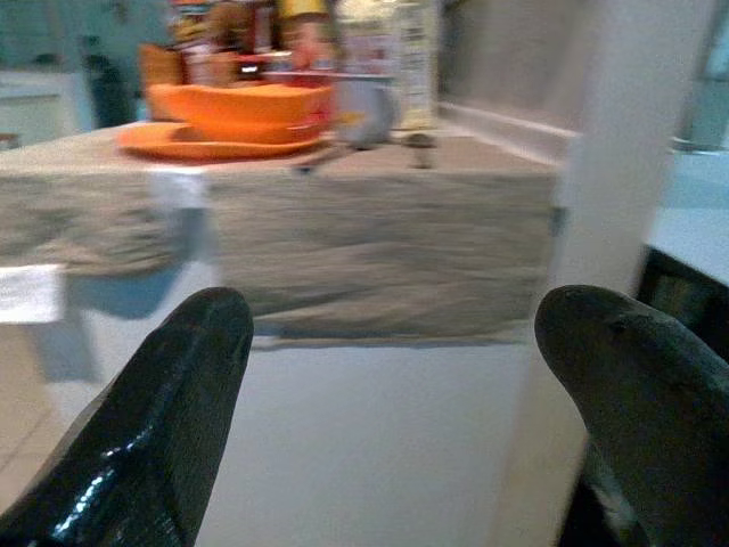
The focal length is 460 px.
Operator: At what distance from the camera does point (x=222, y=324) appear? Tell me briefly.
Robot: 8.4 centimetres from the camera.
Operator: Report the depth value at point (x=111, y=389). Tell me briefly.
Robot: Looks like 6.4 centimetres.
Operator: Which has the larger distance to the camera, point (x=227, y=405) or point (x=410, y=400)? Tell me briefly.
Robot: Point (x=410, y=400) is deeper.
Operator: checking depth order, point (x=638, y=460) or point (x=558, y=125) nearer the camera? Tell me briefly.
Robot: That would be point (x=638, y=460).
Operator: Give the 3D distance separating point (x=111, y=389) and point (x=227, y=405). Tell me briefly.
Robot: Roughly 2.5 centimetres.
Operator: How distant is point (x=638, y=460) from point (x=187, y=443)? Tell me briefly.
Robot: Best guess: 6.9 centimetres.
